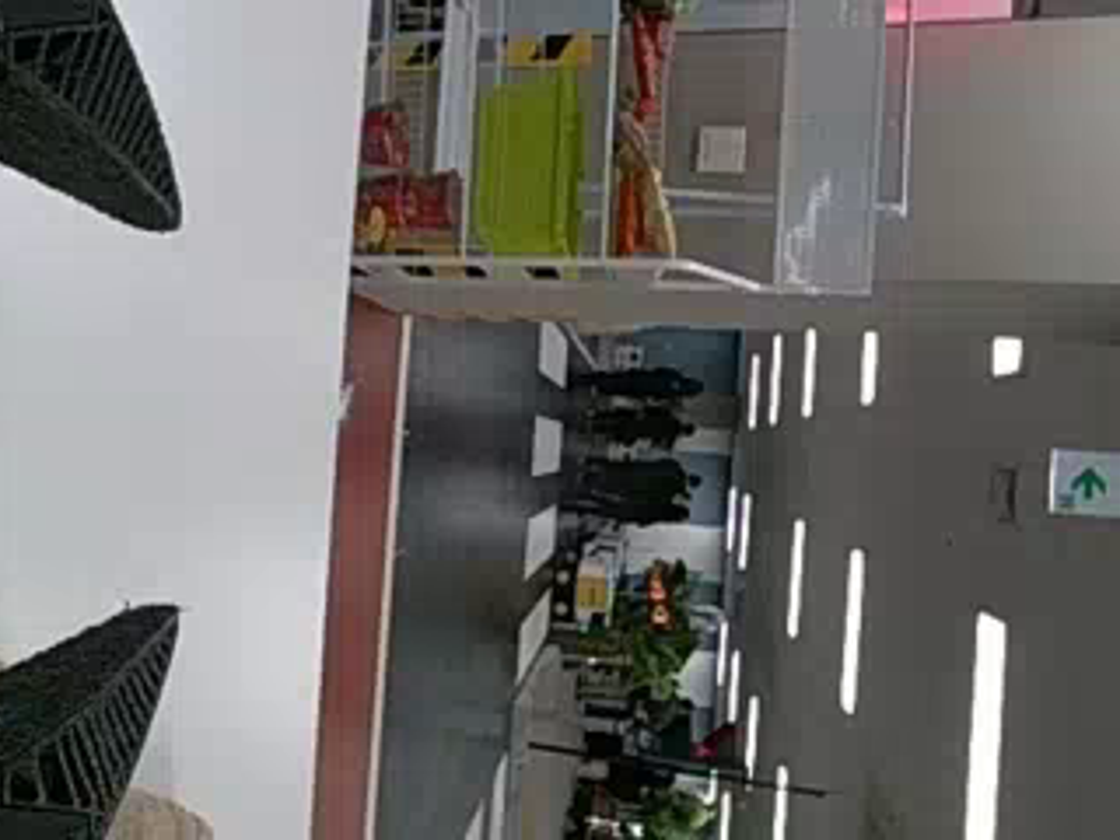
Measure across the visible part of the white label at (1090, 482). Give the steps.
True span ~ 22.2 cm
Edge pixels: (1090, 453), (1090, 516)
Apparent span = 516 - 453 = 63 px
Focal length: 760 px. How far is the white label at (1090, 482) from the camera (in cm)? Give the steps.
Depth = focal length * true span / apparent span = 760 * 22.2 / 63 = 267.8 cm
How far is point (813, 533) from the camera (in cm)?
779.9
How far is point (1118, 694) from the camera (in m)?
2.706
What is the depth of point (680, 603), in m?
9.714
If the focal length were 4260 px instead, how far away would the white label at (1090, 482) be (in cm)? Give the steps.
Depth = focal length * true span / apparent span = 4260 * 22.2 / 63 = 1501.1 cm
